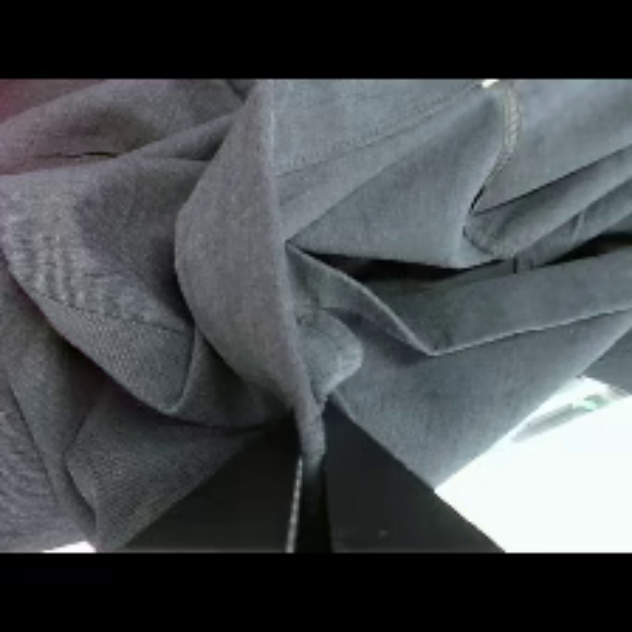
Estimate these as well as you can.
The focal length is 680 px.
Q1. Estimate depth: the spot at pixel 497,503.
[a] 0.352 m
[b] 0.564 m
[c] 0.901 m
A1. [a] 0.352 m

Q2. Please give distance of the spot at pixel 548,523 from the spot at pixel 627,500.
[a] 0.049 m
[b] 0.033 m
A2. [a] 0.049 m

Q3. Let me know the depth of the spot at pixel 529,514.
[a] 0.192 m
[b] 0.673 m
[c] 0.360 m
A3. [c] 0.360 m

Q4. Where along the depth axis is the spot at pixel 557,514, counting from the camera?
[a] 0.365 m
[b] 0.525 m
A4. [a] 0.365 m

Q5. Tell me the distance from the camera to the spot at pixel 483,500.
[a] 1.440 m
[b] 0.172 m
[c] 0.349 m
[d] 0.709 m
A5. [c] 0.349 m

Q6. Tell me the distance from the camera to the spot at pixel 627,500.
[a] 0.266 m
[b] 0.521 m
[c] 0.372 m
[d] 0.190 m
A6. [c] 0.372 m

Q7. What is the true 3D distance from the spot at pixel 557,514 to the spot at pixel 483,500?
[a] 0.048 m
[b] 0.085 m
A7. [a] 0.048 m

